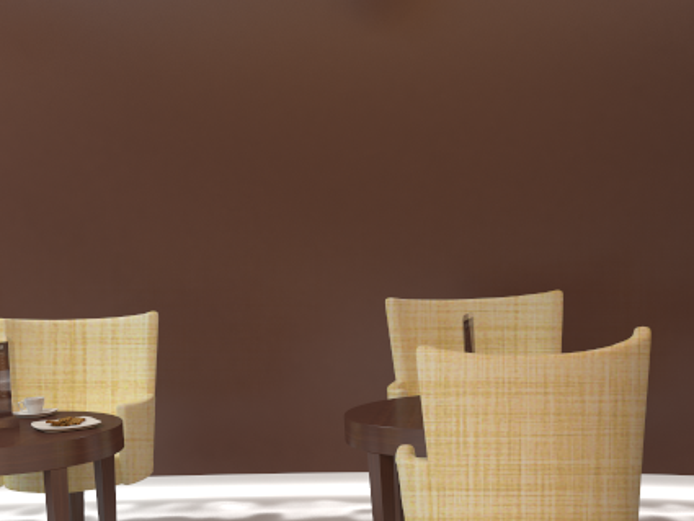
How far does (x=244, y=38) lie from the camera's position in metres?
7.13

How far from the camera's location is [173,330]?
7244mm

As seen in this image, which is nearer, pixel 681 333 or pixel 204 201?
pixel 681 333

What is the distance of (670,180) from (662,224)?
20 centimetres

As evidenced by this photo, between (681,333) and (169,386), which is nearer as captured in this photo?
(681,333)

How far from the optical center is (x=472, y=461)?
4069mm

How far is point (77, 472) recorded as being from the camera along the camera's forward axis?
569 centimetres

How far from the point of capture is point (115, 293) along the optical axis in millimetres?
7263

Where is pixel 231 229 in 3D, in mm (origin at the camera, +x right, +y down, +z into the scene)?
(-578, -155, 7186)

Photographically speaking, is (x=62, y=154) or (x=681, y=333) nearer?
(x=681, y=333)

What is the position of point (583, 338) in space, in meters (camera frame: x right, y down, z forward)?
(1.09, 0.36, 6.84)

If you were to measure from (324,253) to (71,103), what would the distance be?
1.50m

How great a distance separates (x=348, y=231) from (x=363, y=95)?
663 millimetres

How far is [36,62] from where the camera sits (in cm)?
724

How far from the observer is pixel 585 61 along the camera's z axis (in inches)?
266

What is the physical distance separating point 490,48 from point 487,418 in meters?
3.21

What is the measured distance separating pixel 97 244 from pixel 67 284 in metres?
0.26

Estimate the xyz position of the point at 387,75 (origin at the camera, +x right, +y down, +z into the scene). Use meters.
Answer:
(0.19, -0.89, 7.02)

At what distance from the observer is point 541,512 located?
13.3 feet

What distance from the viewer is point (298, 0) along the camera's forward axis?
7081 mm

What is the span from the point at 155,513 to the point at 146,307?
1042 millimetres
